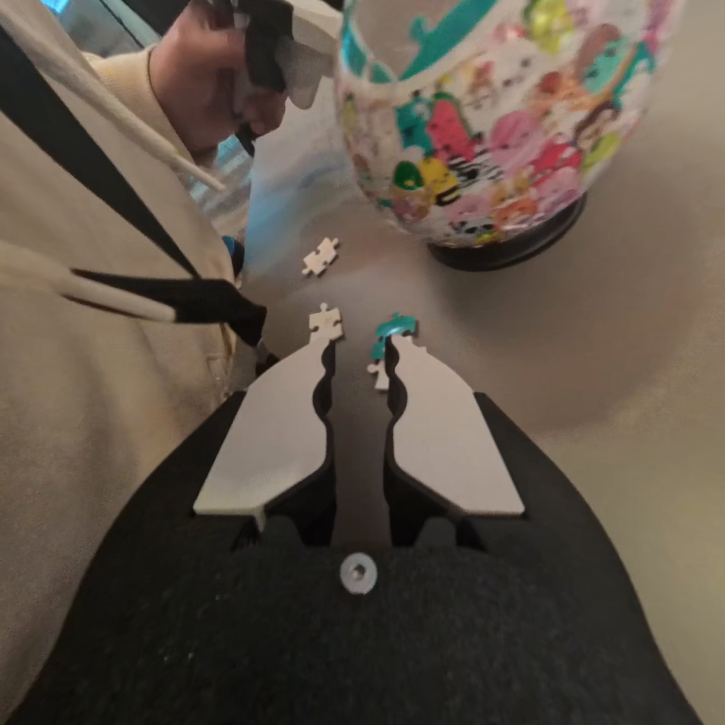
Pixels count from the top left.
I need to know: is the spot at (65, 421) nearer the camera than the spot at (420, 406) is?
No
I need to know: is the spot at (64, 405) nearer the camera than the spot at (73, 186) is?
Yes
I need to know: is the spot at (29, 377) nearer the camera than the spot at (324, 277) is?
Yes
Can you tell how far the spot at (171, 379) is from the camera, in centimetres? Reply in plain English.
Roughly 19.1 cm.
